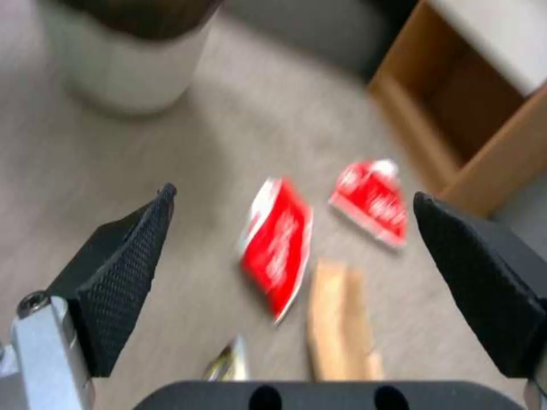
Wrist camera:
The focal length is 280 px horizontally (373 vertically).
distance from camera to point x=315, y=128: 0.562 m
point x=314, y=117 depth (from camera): 0.588 m
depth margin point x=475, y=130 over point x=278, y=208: 0.543 m
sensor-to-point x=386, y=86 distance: 0.869 m
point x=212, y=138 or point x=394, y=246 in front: Point x=212, y=138
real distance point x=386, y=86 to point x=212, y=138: 0.684 m
